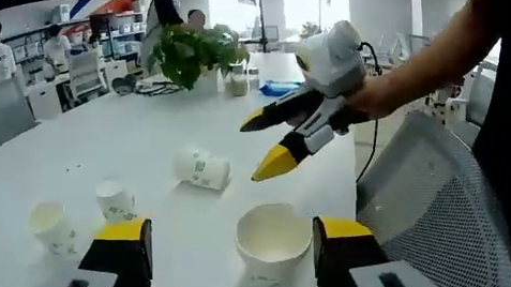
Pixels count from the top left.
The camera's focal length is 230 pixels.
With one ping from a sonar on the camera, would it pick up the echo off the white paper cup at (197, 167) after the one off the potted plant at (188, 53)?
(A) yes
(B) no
(B)
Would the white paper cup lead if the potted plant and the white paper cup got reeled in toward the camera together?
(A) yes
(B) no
(A)
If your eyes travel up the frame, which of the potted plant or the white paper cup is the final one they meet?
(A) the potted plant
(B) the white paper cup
(A)
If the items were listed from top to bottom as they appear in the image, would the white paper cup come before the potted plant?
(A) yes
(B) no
(B)
